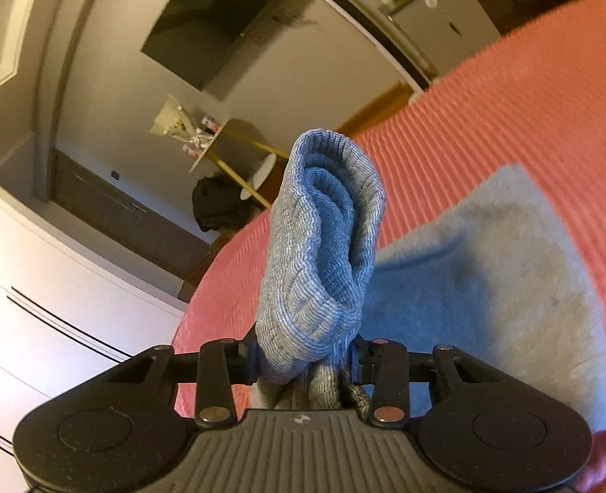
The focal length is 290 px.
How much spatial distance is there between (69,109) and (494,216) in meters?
2.816

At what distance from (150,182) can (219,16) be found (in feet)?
5.241

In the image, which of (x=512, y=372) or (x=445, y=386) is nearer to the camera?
(x=445, y=386)

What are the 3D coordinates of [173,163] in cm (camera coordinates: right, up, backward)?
(-104.3, 67.8, -217.0)

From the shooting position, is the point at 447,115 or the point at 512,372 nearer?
the point at 512,372

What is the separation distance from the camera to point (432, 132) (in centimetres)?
40.0

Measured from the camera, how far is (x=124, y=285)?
150.7 centimetres

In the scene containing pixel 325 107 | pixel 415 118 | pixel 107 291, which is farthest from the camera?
pixel 325 107

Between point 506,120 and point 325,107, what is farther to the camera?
point 325,107

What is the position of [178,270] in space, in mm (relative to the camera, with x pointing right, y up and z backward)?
(-1497, -283, -3345)

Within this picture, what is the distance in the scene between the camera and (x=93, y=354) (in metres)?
1.311

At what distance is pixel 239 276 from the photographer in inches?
27.67

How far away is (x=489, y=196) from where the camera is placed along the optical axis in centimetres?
24.3

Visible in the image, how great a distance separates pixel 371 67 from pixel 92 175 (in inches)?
100.94

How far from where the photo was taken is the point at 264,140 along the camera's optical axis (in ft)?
6.499

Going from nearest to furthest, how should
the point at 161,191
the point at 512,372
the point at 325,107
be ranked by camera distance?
the point at 512,372 < the point at 325,107 < the point at 161,191

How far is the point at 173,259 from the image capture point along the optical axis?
10.426ft

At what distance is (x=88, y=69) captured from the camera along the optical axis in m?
1.459

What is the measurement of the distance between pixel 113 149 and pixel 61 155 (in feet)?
2.337

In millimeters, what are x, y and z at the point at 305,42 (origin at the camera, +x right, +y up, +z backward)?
(15, 1180, -1430)

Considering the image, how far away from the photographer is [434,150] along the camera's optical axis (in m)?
0.380

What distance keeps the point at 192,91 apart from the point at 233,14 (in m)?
0.638

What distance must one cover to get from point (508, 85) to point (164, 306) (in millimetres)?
1851
